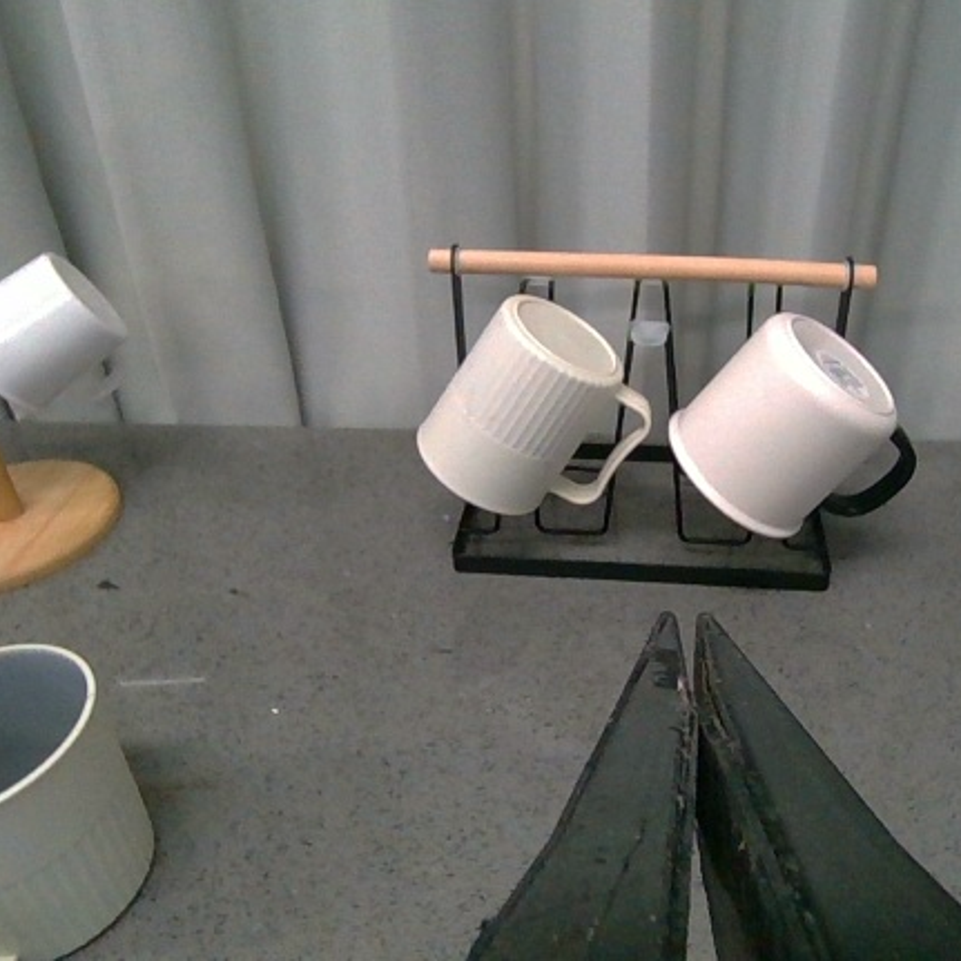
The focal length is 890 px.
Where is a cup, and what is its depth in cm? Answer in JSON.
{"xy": [502, 435], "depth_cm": 46.1}
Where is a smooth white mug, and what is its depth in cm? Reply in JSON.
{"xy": [799, 409], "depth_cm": 43.1}
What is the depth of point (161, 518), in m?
0.583
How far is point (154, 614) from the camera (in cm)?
50.5
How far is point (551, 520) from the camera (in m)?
0.572
